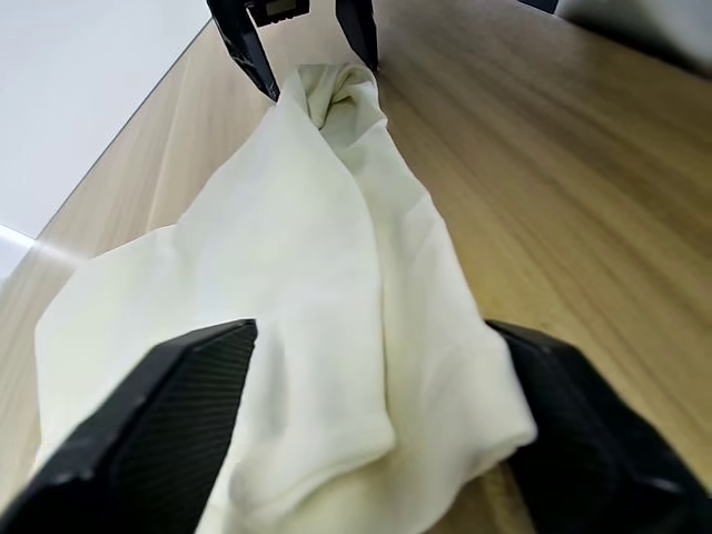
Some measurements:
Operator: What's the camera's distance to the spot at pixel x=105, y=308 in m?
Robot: About 0.214 meters from the camera.
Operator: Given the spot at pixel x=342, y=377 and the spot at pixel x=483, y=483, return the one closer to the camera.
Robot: The spot at pixel x=483, y=483 is nearer.
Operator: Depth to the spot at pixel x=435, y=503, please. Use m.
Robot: Maybe 0.070 meters.
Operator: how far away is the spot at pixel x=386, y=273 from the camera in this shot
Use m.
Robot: Maybe 0.111 meters.
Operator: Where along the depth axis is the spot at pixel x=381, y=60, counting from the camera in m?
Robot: It's 0.192 meters away.
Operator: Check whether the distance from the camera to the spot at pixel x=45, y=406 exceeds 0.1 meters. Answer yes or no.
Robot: Yes
